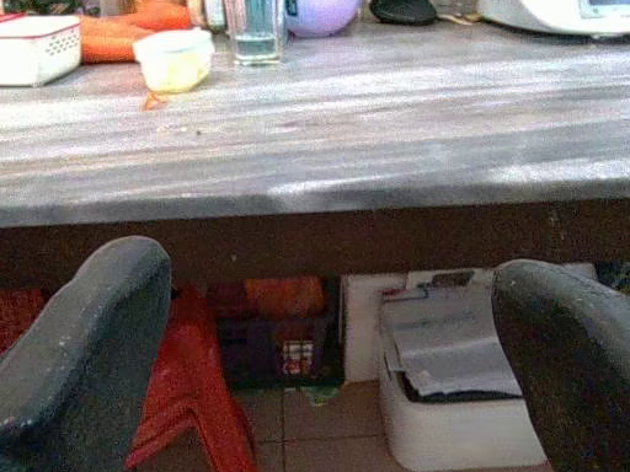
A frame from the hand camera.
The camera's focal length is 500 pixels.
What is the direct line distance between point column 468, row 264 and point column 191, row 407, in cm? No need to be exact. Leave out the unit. 40
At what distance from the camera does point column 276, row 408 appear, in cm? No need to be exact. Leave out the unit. 102
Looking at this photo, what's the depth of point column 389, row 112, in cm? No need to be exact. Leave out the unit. 43
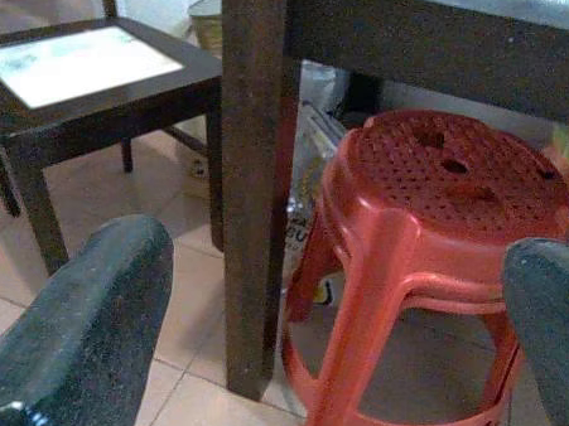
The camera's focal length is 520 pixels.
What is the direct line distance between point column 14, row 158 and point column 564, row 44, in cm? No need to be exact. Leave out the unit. 67
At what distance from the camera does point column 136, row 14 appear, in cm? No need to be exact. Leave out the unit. 128
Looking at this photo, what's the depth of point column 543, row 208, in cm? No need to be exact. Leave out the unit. 58
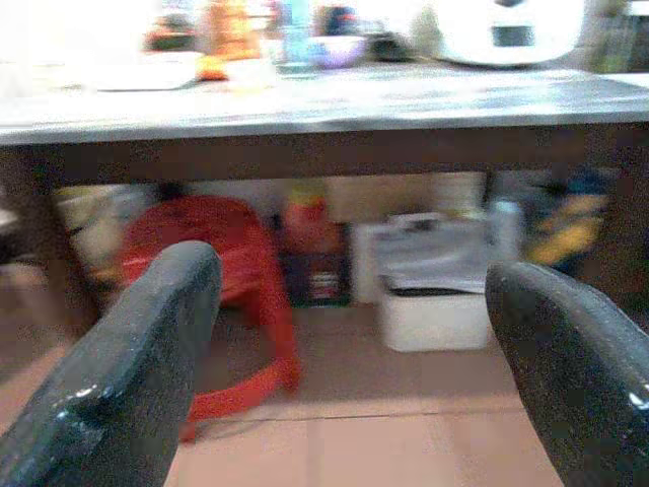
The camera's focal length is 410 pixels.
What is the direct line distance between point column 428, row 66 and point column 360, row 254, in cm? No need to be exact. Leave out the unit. 53
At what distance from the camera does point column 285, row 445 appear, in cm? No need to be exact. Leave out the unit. 92
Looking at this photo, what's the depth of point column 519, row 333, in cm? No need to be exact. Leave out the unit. 9
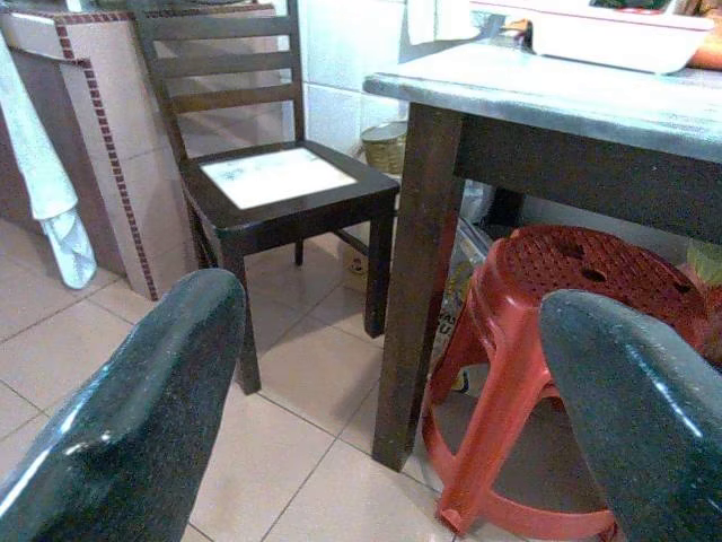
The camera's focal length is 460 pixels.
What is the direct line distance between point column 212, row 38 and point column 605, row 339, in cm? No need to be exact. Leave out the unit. 111
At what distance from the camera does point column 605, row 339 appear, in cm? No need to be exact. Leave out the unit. 8
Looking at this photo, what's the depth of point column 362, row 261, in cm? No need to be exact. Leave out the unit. 129
